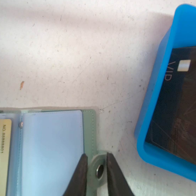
1. With respect to the gripper, is the blue plastic tray at x=162, y=79 located on the left or on the right?
right
2. I need the approach-axis distance from the fingertips to the blue plastic tray at x=162, y=79. Measure in inches.
~1.1 inches
